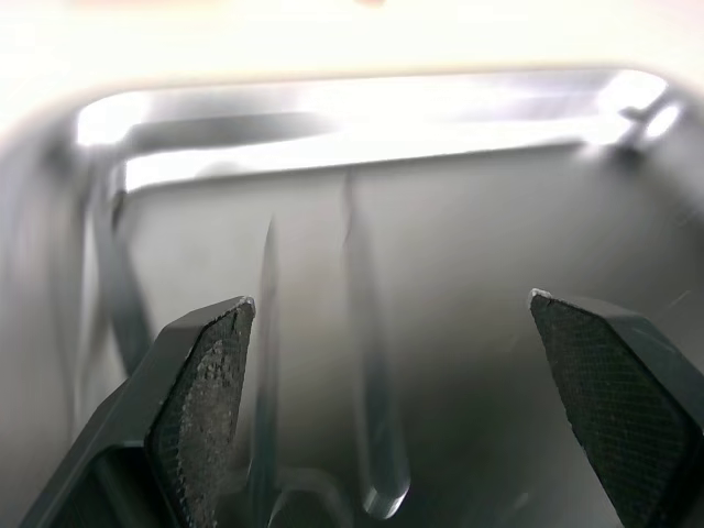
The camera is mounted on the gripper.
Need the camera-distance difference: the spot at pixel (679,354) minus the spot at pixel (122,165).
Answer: Looks like -8.9 cm.
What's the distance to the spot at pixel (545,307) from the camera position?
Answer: It's about 9.6 cm away.
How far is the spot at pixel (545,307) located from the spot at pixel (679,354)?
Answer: My estimate is 3.2 cm.
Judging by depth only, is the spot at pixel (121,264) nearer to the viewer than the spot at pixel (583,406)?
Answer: Nope.
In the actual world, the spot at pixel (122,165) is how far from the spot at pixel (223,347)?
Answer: approx 10.7 cm
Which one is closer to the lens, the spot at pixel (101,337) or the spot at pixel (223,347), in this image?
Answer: Should be the spot at pixel (223,347).
